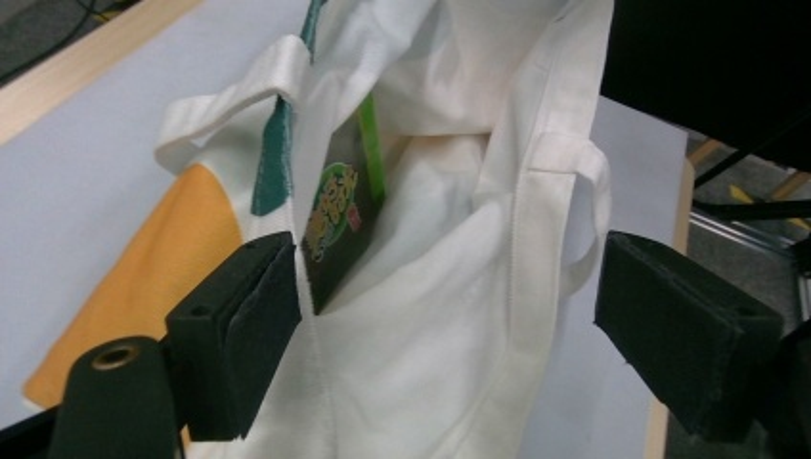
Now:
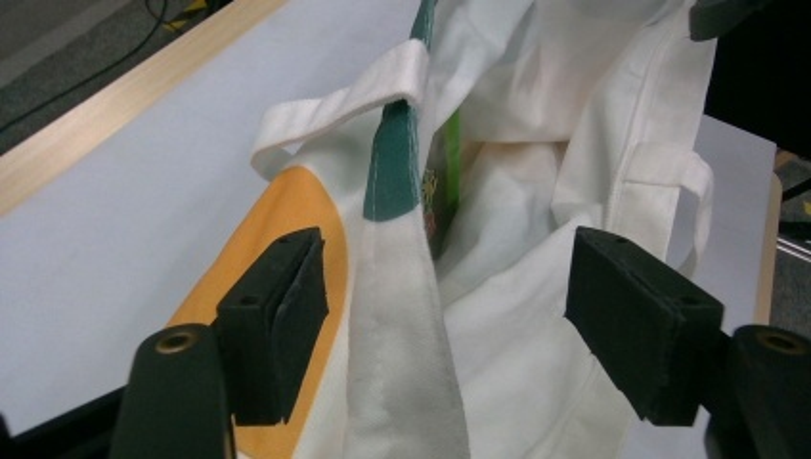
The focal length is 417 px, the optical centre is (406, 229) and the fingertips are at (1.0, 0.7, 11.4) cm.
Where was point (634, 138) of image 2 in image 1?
[537, 128]
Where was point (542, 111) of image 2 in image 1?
[462, 104]
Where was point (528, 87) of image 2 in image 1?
[446, 80]
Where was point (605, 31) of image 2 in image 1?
[519, 26]
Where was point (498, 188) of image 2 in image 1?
[419, 180]
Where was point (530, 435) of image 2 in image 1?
[447, 417]
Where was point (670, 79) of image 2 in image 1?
[571, 71]
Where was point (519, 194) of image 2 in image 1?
[438, 185]
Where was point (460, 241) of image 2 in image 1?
[381, 234]
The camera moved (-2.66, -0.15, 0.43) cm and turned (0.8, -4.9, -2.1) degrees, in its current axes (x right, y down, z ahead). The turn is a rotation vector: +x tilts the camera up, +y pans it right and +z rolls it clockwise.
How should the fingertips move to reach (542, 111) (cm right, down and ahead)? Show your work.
In image 1: (462, 104)
Lens distortion: small
Corrected for the turn = (462, 104) rotated by (-0.8, 4.9, 2.1) degrees = (503, 111)
Disparity in x = 503 − 542 = -39 px
Pixels from centre = 503 − 406 = 97 px
Depth = (focal length × move right − pixels from centre × move ahead) ÷ disparity = (417 × (-2.66) − 97 × 0.43) ÷ (-39) = (-1109.22 − 41.71) ÷ (-39) = -1150.93 ÷ (-39) = 29.5 cm
Right of the camera = (x − centre x) × depth ÷ focal length = (542 − 406) × 29.5 ÷ 417 = 9.6 cm
Down from the camera = (y − centre y) × depth ÷ focal length = (111 − 229) × 29.5 ÷ 417 = -8.3 cm
Offset = (right, down, depth) − fingertips = (9.6, -8.3, 29.5) − (1.0, 0.7, 11.4) = (8.6, -9.0, 18.1) cm
Between the fingers? no
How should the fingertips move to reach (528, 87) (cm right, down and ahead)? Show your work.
In image 1: (446, 80)
Lens distortion: small
Corrected for the turn = (446, 80) rotated by (-0.8, 4.9, 2.1) degrees = (487, 87)
Disparity in x = 487 − 528 = -41 px
Pixels from centre = 487 − 406 = 81 px
Depth = (focal length × move right − pixels from centre × move ahead) ÷ disparity = (417 × (-2.66) − 81 × 0.43) ÷ (-41) = (-1109.22 − 34.83) ÷ (-41) = -1144.05 ÷ (-41) = 27.9 cm
Right of the camera = (x − centre x) × depth ÷ focal length = (528 − 406) × 27.9 ÷ 417 = 8.2 cm
Down from the camera = (y − centre y) × depth ÷ focal length = (87 − 229) × 27.9 ÷ 417 = -9.5 cm
Offset = (right, down, depth) − fingertips = (8.2, -9.5, 27.9) − (1.0, 0.7, 11.4) = (7.2, -10.2, 16.5) cm
Between the fingers? no
